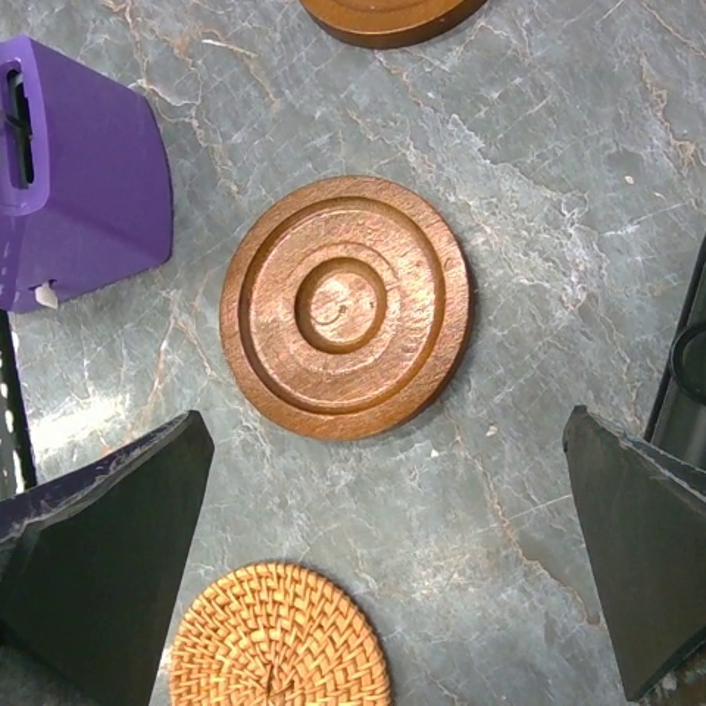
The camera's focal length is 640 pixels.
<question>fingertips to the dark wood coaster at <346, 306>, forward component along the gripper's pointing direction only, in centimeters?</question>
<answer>About 10.1 centimeters</answer>
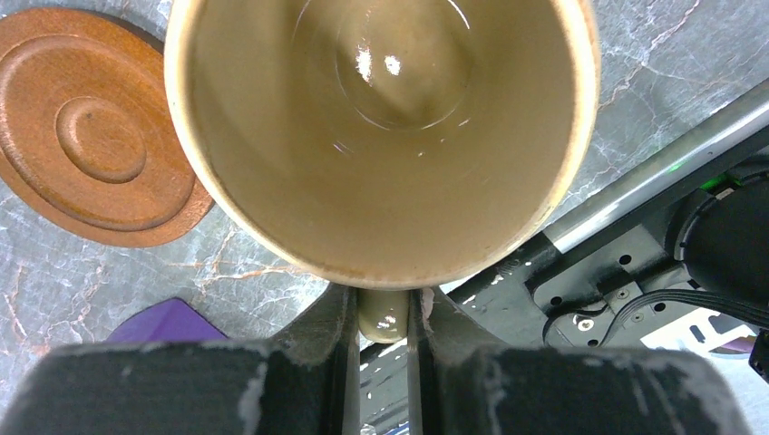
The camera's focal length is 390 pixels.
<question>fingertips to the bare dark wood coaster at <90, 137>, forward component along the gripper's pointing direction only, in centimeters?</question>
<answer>About 6.5 centimeters</answer>
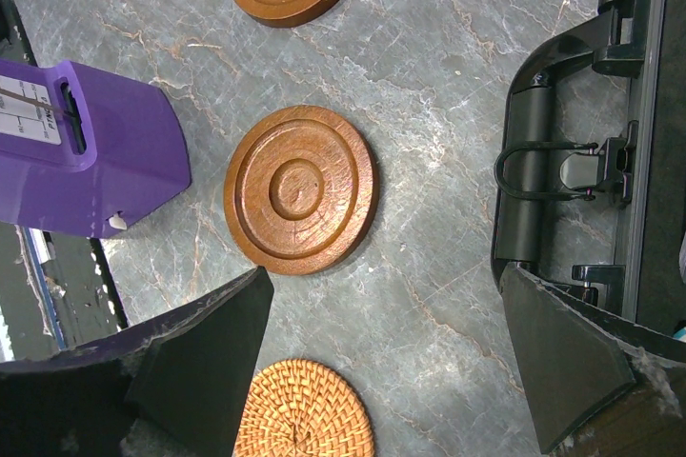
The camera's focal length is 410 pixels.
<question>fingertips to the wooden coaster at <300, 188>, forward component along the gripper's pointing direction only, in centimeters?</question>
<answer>About 10.9 centimeters</answer>
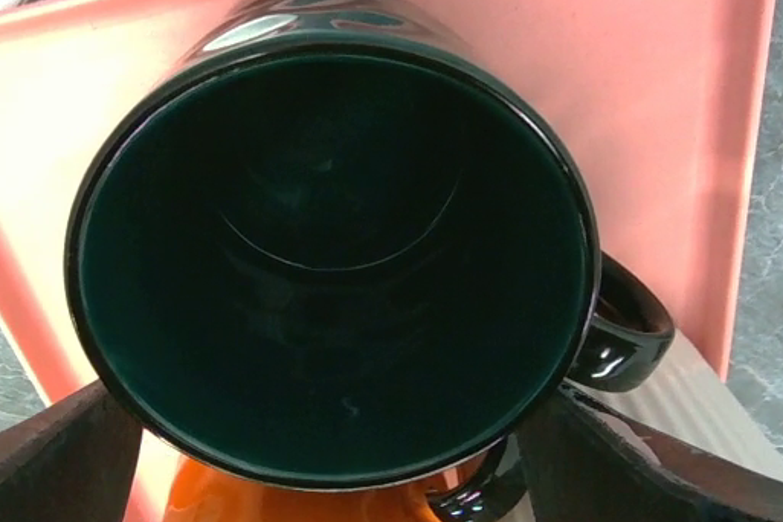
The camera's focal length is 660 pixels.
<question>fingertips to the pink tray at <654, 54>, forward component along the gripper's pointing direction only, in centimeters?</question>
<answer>About 7.6 centimeters</answer>
